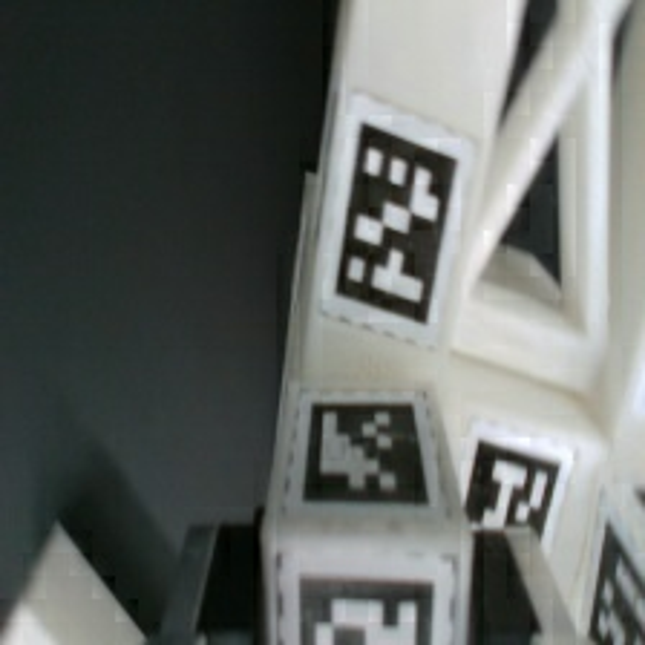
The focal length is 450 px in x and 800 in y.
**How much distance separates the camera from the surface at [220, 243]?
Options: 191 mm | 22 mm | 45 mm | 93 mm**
191 mm

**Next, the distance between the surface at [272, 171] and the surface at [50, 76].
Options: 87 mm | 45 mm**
87 mm

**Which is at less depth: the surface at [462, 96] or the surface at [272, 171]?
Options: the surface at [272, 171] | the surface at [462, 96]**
the surface at [462, 96]

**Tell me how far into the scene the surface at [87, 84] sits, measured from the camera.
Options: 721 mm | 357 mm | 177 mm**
177 mm

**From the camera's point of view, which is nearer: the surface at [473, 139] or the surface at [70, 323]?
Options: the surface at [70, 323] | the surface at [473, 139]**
the surface at [473, 139]

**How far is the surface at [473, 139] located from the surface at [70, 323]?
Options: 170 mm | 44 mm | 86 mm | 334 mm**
170 mm

